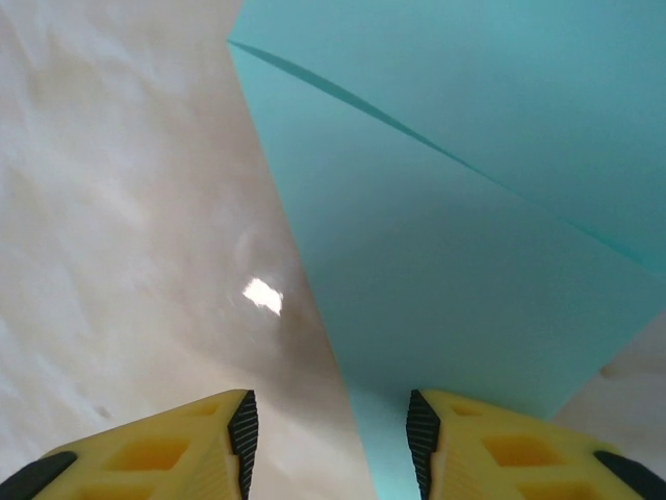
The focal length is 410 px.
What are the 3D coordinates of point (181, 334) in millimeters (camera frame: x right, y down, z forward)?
(-41, 21, 109)

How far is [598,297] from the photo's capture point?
7.7cm

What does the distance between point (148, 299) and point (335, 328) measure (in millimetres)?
53

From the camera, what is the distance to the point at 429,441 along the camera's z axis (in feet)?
0.270

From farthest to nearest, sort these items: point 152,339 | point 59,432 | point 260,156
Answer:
1. point 59,432
2. point 152,339
3. point 260,156

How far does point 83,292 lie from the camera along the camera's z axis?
4.59 inches

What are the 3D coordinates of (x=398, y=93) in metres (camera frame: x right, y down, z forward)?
(0.013, -0.031, 0.079)

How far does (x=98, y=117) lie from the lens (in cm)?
10.2

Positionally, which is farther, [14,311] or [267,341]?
[14,311]

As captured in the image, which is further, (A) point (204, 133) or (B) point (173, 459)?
(A) point (204, 133)

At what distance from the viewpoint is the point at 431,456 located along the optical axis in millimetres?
82

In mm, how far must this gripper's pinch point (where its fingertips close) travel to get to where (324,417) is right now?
10

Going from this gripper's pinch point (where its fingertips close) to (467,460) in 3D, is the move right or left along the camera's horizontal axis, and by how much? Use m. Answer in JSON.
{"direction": "right", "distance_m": 0.020}

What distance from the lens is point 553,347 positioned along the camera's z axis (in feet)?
0.267

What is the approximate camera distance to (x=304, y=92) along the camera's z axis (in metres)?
0.085

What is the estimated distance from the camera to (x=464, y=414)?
0.255ft

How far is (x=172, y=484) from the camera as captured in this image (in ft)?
0.186

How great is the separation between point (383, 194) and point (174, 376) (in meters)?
0.077

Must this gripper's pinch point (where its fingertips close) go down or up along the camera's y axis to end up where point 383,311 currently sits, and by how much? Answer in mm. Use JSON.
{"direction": "up", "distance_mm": 23}

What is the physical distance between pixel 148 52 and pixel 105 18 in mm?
14

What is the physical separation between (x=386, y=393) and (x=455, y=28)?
3.02 inches

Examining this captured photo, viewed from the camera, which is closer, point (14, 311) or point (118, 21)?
point (118, 21)

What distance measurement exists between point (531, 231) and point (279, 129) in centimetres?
5.5

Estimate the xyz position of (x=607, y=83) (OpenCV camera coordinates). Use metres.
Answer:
(0.047, -0.029, 0.069)

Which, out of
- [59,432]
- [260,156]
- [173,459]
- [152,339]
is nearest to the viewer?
[173,459]

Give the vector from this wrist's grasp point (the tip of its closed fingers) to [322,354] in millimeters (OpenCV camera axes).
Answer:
(-3, -11, 5)
